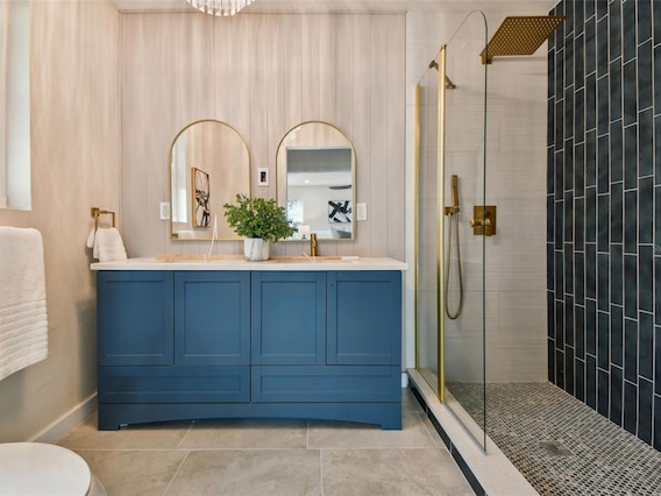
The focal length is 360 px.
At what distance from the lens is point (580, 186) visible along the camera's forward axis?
7.13 ft

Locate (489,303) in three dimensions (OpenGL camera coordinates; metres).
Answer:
(0.96, -0.33, -2.22)

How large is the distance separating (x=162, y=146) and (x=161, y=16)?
0.84 metres

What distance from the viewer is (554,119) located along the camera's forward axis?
93.7 inches

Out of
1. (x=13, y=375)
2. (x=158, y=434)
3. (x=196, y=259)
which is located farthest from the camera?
(x=196, y=259)

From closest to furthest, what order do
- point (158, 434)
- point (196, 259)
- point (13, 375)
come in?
point (13, 375), point (158, 434), point (196, 259)

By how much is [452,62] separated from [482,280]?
3.55ft

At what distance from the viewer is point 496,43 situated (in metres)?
2.03

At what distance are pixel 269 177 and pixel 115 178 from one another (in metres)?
0.99

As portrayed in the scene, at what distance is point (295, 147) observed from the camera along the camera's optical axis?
7.87ft

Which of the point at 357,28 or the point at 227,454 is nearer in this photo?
the point at 227,454

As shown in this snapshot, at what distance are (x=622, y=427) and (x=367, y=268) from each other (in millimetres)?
1515

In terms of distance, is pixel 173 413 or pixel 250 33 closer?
pixel 173 413

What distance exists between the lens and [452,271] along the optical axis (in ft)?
6.22

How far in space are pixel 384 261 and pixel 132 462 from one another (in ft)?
5.12

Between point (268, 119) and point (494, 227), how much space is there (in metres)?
1.60

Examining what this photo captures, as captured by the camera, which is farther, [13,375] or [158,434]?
[158,434]

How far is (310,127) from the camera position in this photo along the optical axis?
241 centimetres

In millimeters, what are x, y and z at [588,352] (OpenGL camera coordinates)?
(1469, -594, -2115)

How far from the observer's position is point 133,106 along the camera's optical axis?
7.77ft

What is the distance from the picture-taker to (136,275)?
1.85m

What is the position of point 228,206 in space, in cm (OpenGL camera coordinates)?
(-58, 24, -207)

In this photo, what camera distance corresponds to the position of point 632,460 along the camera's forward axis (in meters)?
1.63
